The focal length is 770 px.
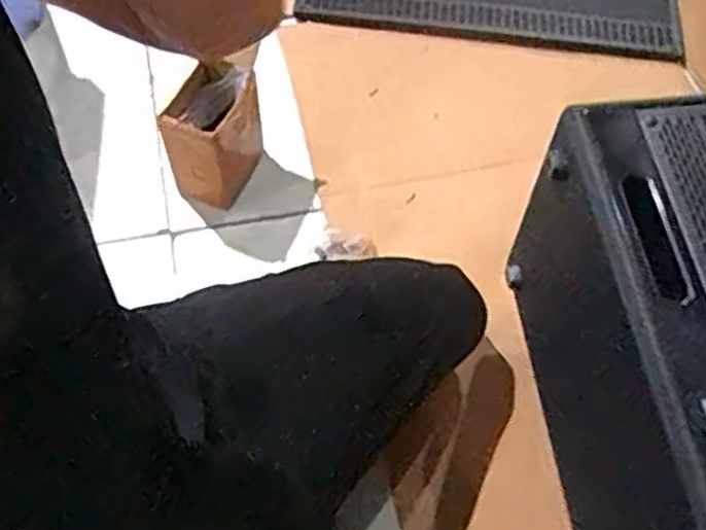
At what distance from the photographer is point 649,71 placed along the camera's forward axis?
3.211 ft

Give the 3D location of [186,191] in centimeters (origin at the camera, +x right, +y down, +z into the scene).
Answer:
(-18.5, -8.2, 86.8)

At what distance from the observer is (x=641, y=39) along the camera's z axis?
39.50 inches

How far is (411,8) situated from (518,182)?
28.5 cm

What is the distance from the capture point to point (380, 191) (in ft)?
2.997

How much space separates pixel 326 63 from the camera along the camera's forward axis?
1.007 metres

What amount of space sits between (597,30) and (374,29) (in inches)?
11.75

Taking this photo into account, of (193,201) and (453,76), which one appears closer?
(193,201)

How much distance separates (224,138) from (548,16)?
495 mm

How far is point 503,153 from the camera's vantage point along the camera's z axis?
0.958 meters

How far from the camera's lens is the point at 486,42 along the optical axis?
1001 millimetres

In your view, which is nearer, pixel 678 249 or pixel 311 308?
pixel 678 249

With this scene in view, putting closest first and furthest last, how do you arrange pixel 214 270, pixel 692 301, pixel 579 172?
pixel 692 301
pixel 579 172
pixel 214 270

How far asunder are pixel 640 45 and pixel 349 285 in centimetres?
57.5

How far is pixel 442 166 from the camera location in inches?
37.18

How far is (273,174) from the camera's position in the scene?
0.912m

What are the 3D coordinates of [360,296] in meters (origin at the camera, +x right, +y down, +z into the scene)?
(0.007, 0.029, 0.697)

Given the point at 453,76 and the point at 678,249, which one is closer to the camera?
the point at 678,249

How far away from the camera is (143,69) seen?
0.974 metres

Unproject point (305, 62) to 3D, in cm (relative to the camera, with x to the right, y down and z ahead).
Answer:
(-6.2, -26.4, 100.5)

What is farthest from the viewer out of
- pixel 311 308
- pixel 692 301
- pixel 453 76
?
pixel 453 76

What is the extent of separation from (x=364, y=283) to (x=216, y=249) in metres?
0.242

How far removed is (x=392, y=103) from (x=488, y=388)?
1.276 feet
